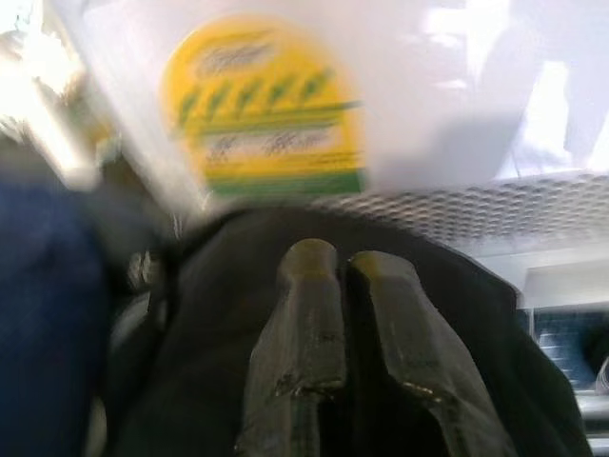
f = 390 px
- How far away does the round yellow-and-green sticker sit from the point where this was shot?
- 5.5 in
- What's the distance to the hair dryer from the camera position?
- no hair dryer visible
